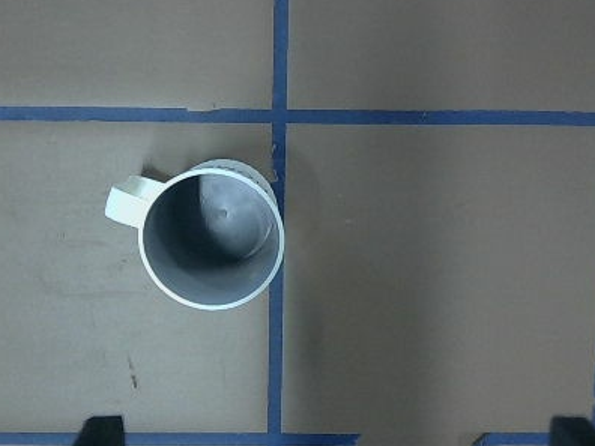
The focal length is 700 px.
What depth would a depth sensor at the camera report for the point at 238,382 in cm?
51.0 centimeters.

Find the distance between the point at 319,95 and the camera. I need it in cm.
47.4 centimeters.

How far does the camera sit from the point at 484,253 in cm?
50.0 centimeters.

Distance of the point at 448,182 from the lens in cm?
48.9 centimeters.

